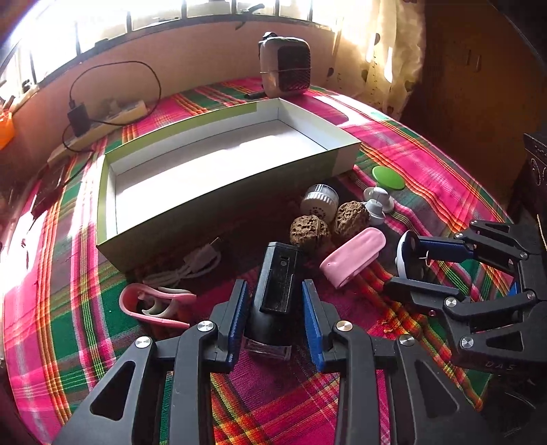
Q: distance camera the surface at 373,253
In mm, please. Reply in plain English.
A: 122 mm, roughly.
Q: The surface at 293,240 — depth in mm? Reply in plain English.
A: It's about 134 mm away.
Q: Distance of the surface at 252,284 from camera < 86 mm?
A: No.
